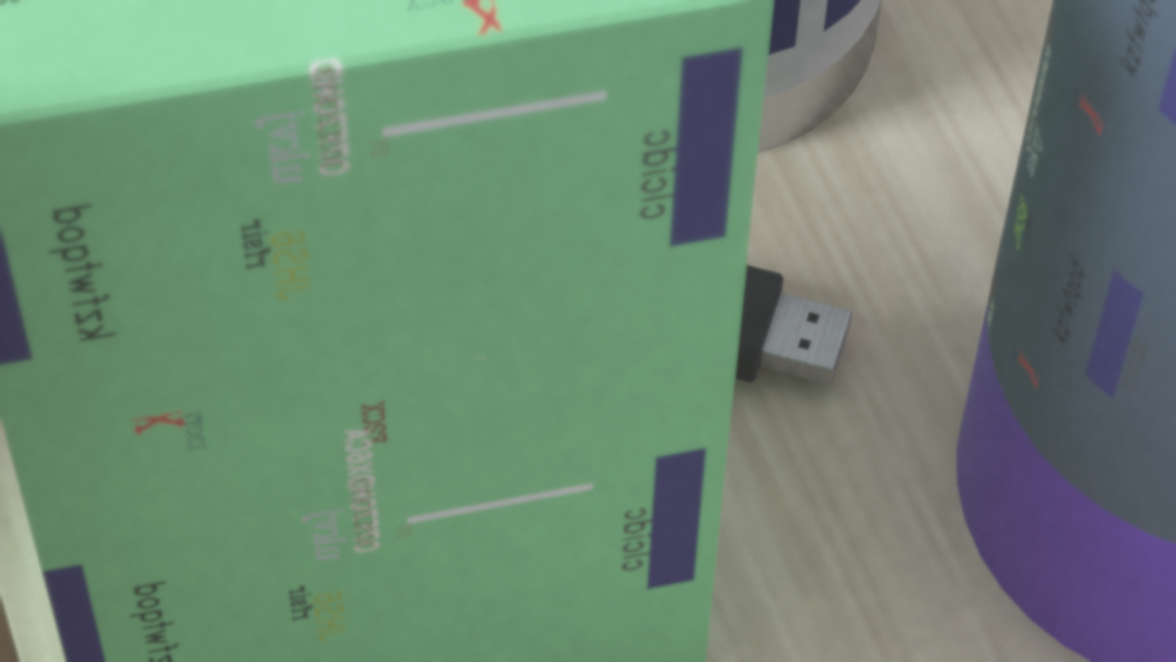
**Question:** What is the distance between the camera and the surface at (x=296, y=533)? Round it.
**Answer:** 39 cm

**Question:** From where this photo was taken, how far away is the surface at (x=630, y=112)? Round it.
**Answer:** 34 cm

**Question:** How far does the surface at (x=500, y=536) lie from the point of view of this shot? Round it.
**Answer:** 41 cm

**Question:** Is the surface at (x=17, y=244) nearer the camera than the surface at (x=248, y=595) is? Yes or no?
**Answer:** yes

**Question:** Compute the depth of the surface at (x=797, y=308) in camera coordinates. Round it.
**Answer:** 48 cm

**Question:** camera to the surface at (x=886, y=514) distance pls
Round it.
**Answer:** 47 cm

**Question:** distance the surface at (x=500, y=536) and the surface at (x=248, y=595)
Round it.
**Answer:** 3 cm

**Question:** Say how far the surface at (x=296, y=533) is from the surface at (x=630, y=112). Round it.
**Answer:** 9 cm

